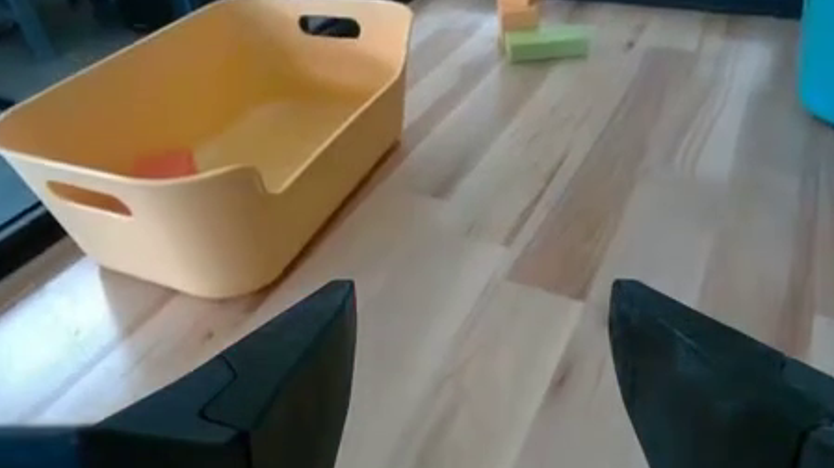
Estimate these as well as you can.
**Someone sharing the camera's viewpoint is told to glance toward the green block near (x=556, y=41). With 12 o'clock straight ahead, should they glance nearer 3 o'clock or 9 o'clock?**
3 o'clock

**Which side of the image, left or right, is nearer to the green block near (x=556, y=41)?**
right

